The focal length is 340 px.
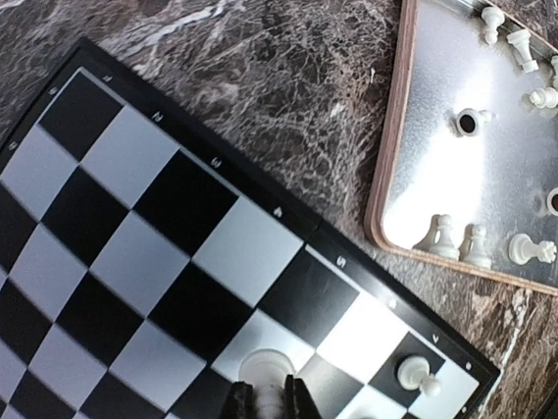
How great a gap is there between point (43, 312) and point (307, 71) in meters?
0.167

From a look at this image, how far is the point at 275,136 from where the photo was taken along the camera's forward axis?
0.152m

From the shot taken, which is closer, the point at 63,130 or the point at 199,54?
the point at 63,130

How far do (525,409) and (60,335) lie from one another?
0.294m

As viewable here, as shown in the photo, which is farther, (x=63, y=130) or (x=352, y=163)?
(x=352, y=163)

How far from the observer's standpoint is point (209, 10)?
5.93 inches

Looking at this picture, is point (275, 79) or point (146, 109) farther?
point (275, 79)

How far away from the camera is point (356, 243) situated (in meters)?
0.155

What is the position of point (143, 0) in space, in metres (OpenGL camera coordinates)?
(-0.071, 0.112, -0.146)

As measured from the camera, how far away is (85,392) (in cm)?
11.9

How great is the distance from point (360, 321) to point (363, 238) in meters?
0.039

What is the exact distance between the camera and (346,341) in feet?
0.446

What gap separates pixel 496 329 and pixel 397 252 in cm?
9.5

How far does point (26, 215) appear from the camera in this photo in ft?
0.391

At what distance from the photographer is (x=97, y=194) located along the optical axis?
4.90 inches

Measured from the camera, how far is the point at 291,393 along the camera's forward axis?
3.13 inches

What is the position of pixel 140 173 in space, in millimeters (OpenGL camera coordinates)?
(-56, 15, -127)

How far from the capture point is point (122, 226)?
12.5 centimetres

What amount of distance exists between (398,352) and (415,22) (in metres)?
0.165

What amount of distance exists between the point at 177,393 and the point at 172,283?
5.0 cm

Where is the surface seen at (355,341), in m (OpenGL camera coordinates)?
(0.034, -0.057, -0.136)
